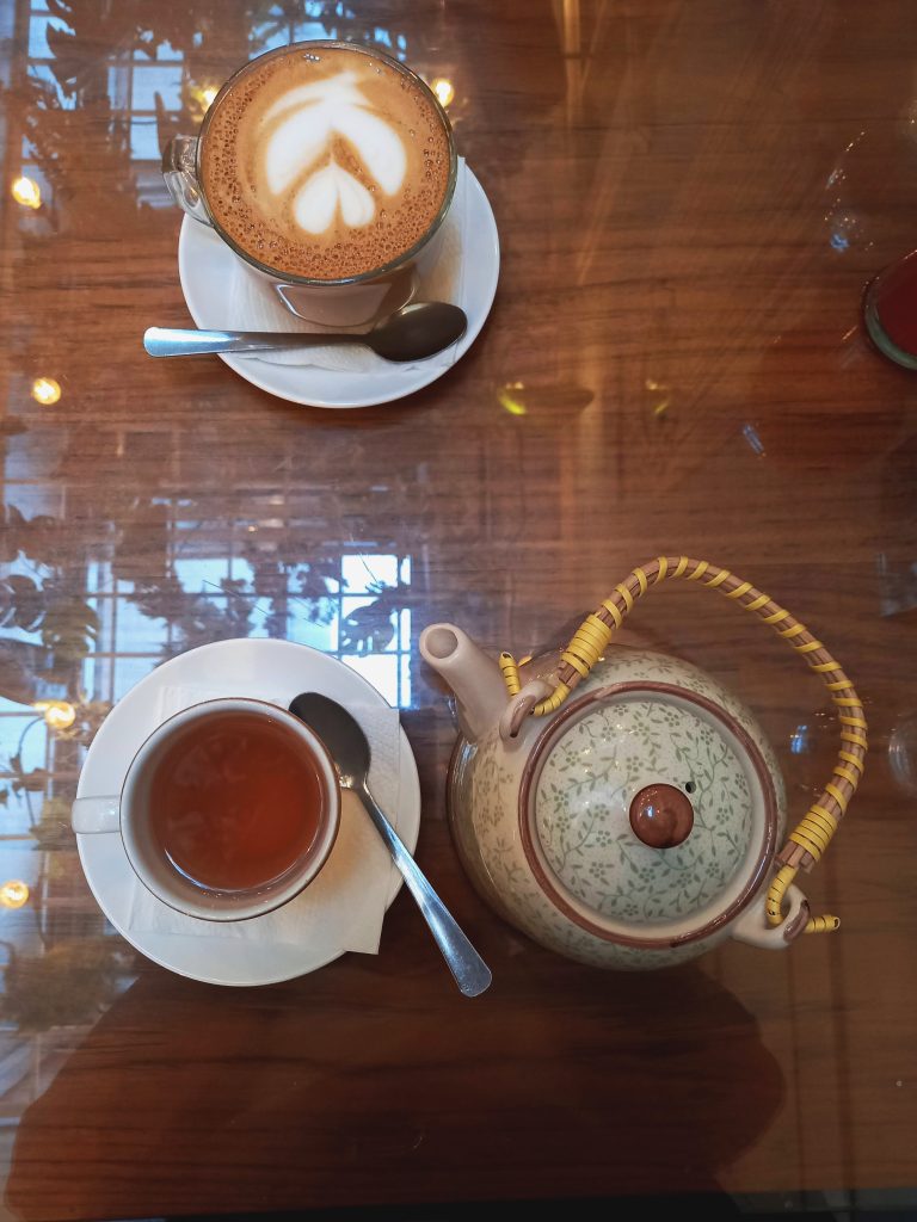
Q: Which object, the metal spoon at (383, 339) or the ceramic teapot, has more distance to the camera?
A: The metal spoon.
Q: Depth reading at the glass cup of cappuccino (mm)?
A: 494 mm.
Q: Check if the white teacup is closer to camera than the point at (695, 1019). Answer yes or no.
A: Yes.
Q: How far does the camera sit from the point at (382, 164) (mm)?
A: 497 mm.
